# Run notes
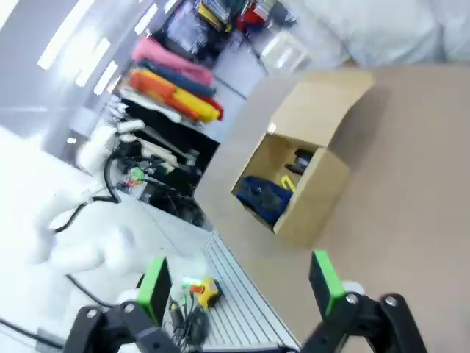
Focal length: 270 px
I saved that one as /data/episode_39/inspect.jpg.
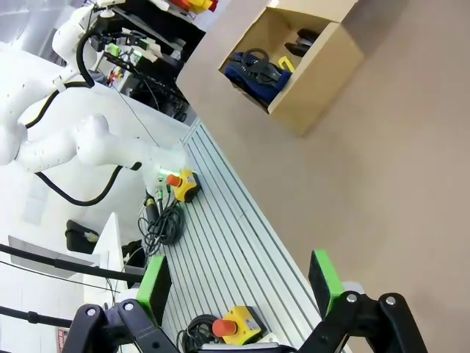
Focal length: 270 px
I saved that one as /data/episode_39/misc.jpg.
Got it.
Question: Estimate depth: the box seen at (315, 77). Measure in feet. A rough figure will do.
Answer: ~1 foot

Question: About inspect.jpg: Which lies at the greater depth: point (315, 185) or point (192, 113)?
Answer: point (192, 113)

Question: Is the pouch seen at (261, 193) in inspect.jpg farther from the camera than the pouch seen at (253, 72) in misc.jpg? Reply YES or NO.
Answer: YES

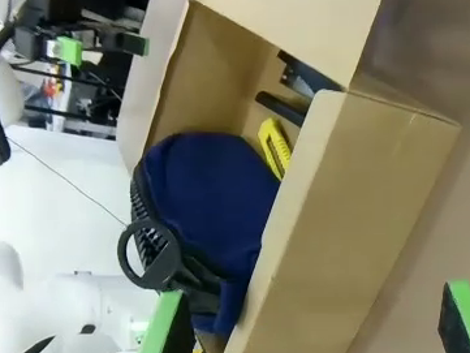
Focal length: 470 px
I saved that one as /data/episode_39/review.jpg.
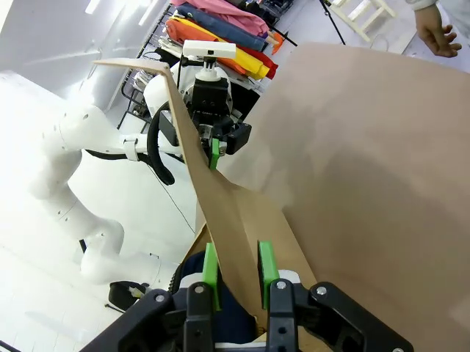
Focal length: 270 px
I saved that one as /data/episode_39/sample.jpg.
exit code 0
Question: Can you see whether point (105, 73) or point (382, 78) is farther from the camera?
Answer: point (105, 73)

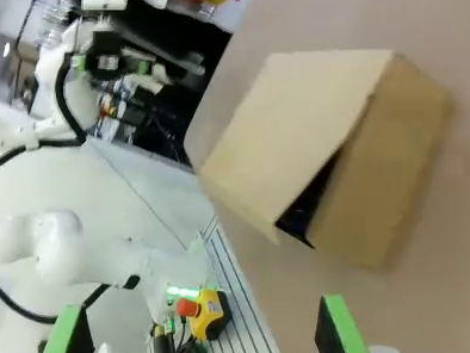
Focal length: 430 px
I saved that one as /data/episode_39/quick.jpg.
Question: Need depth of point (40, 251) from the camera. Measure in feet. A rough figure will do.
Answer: ~3 feet

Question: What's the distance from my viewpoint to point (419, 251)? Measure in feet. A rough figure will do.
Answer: ~1 foot

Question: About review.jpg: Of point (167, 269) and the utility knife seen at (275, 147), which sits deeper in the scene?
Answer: the utility knife seen at (275, 147)

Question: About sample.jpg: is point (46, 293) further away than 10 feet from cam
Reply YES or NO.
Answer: NO

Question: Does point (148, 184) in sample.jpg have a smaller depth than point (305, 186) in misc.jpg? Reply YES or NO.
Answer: NO

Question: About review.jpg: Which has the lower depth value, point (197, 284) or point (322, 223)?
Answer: point (322, 223)

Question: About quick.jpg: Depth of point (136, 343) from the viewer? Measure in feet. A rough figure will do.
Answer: ~8 feet

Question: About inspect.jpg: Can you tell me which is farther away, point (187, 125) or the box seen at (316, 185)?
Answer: point (187, 125)

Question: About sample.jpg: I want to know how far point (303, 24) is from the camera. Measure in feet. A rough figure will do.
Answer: ~12 feet

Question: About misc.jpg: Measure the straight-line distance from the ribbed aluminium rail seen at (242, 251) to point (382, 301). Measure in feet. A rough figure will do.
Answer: ~2 feet

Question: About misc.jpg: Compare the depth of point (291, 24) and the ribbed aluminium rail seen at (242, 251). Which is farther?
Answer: the ribbed aluminium rail seen at (242, 251)

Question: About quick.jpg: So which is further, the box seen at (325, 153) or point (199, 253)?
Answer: point (199, 253)

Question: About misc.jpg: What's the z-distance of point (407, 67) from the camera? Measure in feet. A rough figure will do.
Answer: ~1 foot

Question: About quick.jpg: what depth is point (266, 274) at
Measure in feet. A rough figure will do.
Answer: ~2 feet

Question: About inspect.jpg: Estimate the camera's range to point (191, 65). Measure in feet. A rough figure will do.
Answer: ~6 feet

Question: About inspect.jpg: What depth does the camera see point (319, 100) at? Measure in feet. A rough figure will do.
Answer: ~2 feet

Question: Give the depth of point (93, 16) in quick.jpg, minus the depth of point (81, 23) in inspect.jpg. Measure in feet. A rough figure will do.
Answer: -6 feet

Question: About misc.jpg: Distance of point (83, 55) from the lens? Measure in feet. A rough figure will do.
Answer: ~2 feet

